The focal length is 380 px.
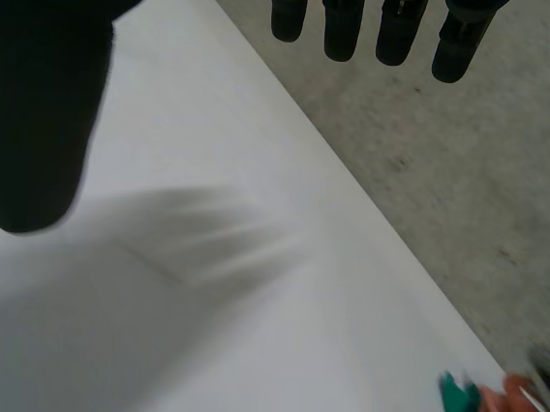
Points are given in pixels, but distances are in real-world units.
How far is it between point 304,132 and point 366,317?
1.135 ft

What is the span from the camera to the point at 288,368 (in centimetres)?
22.6

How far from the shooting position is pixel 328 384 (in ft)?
0.799

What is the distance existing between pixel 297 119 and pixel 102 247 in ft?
1.582

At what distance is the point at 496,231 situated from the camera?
22.62 inches

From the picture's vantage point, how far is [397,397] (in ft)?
0.958

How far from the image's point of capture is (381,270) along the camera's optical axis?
447mm

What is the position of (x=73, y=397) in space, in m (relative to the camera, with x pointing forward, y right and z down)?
(0.142, -0.075, 0.071)

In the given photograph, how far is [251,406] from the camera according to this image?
19.0cm

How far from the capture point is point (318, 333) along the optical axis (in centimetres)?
27.0

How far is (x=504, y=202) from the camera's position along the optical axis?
56.5cm

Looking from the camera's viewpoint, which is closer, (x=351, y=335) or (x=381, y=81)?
(x=351, y=335)

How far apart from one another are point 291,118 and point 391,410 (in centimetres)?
43.5

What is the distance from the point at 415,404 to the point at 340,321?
0.091 m

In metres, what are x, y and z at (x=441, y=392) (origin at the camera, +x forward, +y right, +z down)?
(0.351, 0.151, 0.170)

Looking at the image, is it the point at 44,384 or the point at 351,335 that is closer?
the point at 44,384

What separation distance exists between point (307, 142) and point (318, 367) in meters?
0.387

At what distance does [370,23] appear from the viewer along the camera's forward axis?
2.055 ft

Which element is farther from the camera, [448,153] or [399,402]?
[448,153]

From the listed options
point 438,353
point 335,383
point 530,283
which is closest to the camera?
point 335,383

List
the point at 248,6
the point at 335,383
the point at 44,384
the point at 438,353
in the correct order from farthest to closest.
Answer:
the point at 248,6 > the point at 438,353 > the point at 335,383 > the point at 44,384

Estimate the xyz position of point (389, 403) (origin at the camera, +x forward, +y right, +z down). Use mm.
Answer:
(280, 83, 143)

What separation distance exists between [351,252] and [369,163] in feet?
0.932
